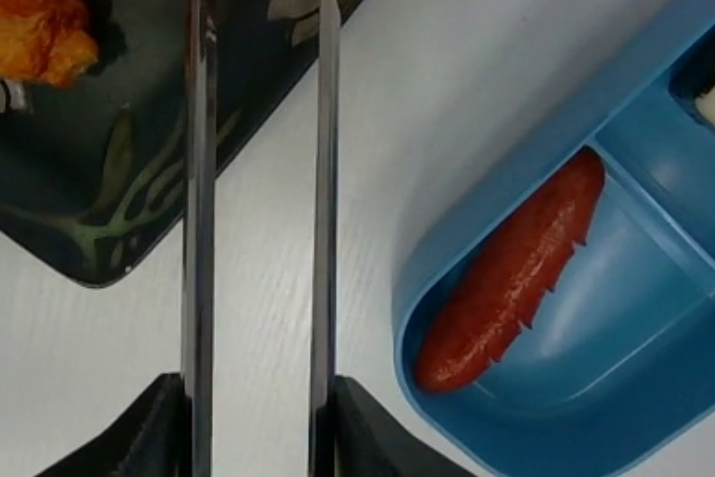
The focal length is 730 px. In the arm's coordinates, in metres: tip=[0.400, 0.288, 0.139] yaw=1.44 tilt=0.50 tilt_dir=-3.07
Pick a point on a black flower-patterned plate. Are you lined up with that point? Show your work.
Black flower-patterned plate: pixel (74, 169)
Going straight down, the gripper lands at: (296, 220)
Offset right in the picture ≈ -0.077 m
Offset up in the picture ≈ 0.020 m
Picture right, in the arm's axes = (cos(yaw), sin(yaw)) = (cos(1.44), sin(1.44)) = (0.130, 0.991)
Picture up, in the arm's axes = (-sin(yaw), cos(yaw)) = (-0.991, 0.130)
Move = offset right × picture right + offset up × picture up = -0.077 × (0.130, 0.991) + 0.020 × (-0.991, 0.130) = (-0.030, -0.074) m
Target = tip + move = (0.400, 0.288) + (-0.030, -0.074) = (0.370, 0.214) m
Length of the move = √((-0.030)² + (-0.074)²) = 0.080 m
Lined up (within 0.02 m)? 0.080 ≥ 0.02, so no
